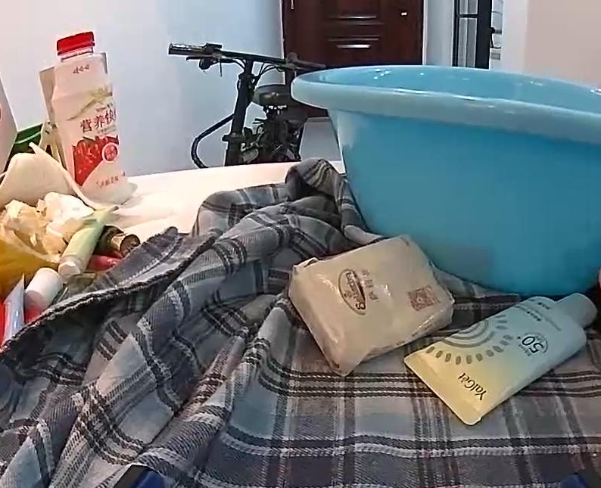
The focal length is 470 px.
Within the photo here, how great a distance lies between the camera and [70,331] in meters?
0.217

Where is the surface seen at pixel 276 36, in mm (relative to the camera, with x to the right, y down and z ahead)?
(-232, -1713, 3554)

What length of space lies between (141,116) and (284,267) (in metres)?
1.366

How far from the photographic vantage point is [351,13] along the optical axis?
3602 mm

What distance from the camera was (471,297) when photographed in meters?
0.247

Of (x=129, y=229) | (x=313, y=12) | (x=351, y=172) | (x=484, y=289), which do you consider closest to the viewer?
(x=484, y=289)

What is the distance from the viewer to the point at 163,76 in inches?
62.90

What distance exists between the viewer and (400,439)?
17.6 cm

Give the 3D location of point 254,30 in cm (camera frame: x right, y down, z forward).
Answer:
(-33.3, -143.7, 287.5)

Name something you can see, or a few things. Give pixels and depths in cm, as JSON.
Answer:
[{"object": "milk bottle", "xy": [85, 122], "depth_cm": 41.8}]

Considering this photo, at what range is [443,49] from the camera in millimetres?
3066

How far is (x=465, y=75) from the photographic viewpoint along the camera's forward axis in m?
0.413

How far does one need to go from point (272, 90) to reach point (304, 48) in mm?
2348

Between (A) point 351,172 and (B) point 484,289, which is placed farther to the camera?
(A) point 351,172

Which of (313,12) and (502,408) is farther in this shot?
(313,12)

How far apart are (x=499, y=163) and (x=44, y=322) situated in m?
0.226

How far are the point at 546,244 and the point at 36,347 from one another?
0.866 ft

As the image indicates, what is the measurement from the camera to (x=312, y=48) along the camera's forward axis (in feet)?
12.422
